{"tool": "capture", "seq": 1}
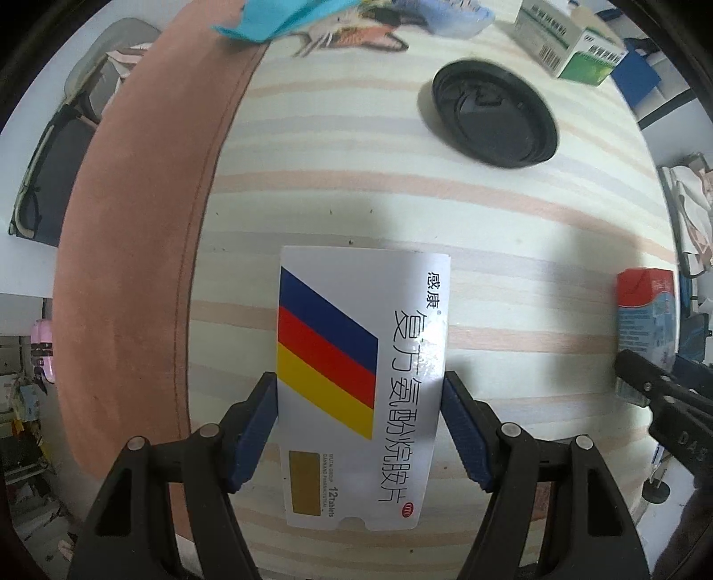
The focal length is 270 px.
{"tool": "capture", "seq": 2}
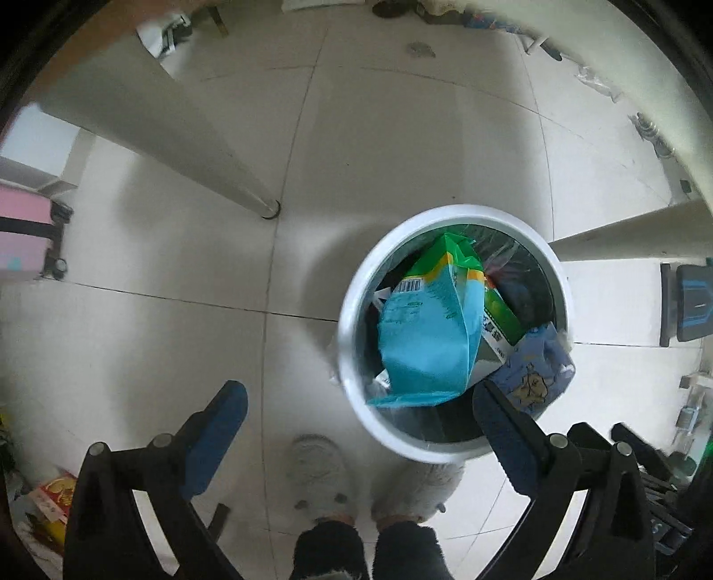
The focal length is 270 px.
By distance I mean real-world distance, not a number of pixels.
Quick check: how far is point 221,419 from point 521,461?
112 millimetres.

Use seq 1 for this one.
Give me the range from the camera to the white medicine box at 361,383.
102 millimetres.

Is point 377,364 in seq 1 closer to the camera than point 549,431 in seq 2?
Yes.

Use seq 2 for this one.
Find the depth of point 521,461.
70 millimetres.

